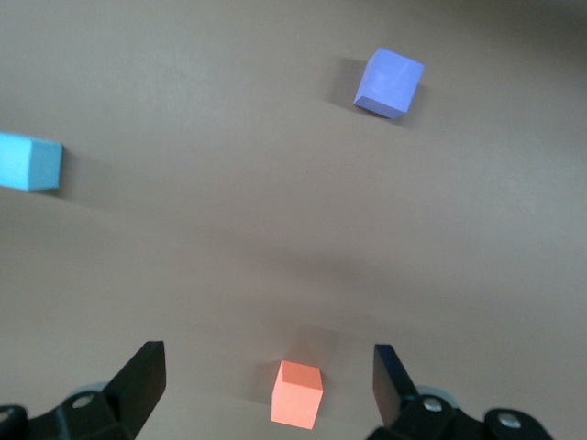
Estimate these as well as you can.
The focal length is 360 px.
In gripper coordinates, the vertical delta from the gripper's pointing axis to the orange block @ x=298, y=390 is 21.4 centimetres down.
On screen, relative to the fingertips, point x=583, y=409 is lower.
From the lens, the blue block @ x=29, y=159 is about 42.1 centimetres away.
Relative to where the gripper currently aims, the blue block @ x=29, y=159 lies 30.5 centimetres left and 10.3 centimetres up.
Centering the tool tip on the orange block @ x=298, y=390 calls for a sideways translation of 1.8 centimetres right.
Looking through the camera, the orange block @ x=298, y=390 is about 49.5 centimetres away.
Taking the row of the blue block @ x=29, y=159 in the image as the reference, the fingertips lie below it.
